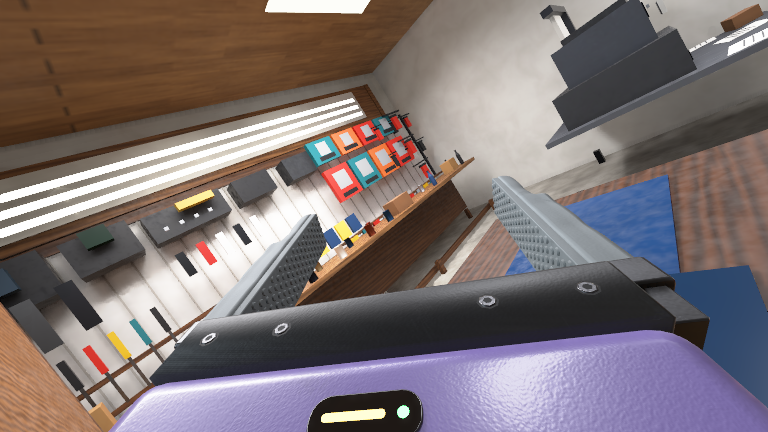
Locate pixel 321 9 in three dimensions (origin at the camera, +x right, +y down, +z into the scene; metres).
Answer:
(-0.681, -2.251, 3.165)

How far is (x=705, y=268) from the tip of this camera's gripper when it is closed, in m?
0.82

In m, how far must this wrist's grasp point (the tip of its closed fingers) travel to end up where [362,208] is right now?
4.19

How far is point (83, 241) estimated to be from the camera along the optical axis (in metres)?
2.23

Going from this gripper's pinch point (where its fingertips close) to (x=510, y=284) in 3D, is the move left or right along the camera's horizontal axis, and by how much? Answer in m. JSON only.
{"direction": "right", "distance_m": 0.017}

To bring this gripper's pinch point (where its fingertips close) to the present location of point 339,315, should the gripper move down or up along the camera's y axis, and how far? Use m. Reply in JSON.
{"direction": "down", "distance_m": 0.026}

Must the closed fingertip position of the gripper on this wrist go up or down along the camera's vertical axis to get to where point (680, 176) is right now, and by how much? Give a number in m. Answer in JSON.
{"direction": "up", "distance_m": 0.135}

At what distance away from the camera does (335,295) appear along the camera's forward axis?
3232 millimetres

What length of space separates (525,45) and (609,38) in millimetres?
1743

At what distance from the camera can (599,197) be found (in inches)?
46.96

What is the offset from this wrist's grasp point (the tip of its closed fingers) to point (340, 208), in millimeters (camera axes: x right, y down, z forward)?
(-630, -105, 3936)

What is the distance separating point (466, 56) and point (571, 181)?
96.96 inches

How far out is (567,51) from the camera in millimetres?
2707

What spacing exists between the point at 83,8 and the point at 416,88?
4.38 m

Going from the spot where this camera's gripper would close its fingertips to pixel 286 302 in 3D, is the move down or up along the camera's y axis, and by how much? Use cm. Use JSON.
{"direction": "down", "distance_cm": 4.1}

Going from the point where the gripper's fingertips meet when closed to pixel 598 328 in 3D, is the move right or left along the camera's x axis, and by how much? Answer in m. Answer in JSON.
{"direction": "right", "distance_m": 0.027}

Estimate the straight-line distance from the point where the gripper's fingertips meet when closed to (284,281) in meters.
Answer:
0.08

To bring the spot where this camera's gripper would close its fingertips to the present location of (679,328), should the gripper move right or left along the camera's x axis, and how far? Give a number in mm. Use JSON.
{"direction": "right", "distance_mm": 51}

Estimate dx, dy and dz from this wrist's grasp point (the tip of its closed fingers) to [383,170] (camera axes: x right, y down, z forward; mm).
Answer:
(-20, -697, 4271)

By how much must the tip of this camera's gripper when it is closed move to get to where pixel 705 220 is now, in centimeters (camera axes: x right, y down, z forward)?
(82.3, 1.3, 56.9)
